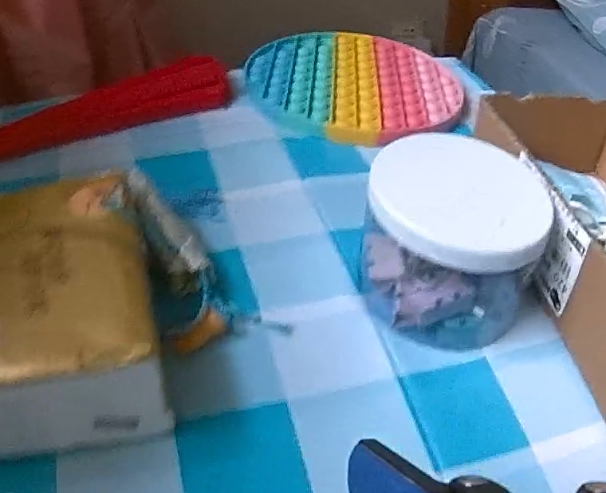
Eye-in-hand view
Find the red folded fan. Give the pixel, then the depth in centimetres. -> (78,120), 44 cm
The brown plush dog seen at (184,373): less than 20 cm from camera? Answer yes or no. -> I can't answer that: there isn't a brown plush dog in the photo.
How far does the rainbow pop-it disc seen at (357,96) lie from the point of view of this shot, in centimetres? No need to be exact. Tell me briefly. -> Close to 49 cm.
